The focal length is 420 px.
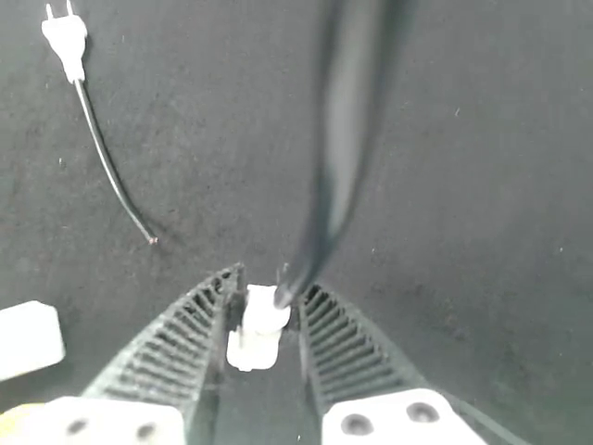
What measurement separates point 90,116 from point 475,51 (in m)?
0.24

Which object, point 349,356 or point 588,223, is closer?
point 349,356

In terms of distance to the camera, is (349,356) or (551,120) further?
(551,120)

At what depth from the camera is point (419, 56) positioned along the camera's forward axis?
0.27 metres

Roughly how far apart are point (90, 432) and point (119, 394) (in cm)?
1.1

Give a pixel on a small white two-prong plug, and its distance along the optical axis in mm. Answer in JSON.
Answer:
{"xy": [258, 329], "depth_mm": 116}

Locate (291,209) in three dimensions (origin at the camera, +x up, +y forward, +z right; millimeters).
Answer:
(4, 238, 0)

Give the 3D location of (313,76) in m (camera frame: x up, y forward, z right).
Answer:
(0.088, 0.264, 0.014)

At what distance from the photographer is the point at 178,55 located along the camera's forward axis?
26.8 cm

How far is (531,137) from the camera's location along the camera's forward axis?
253 millimetres

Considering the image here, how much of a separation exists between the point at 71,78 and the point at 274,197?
146 mm

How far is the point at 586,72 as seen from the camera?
266 millimetres

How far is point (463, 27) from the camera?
0.903 feet

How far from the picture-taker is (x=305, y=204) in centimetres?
23.9

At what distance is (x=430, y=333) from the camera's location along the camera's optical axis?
0.720ft

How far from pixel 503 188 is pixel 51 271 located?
25.5 cm

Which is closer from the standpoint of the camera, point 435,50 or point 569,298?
point 569,298

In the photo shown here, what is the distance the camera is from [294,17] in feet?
0.91
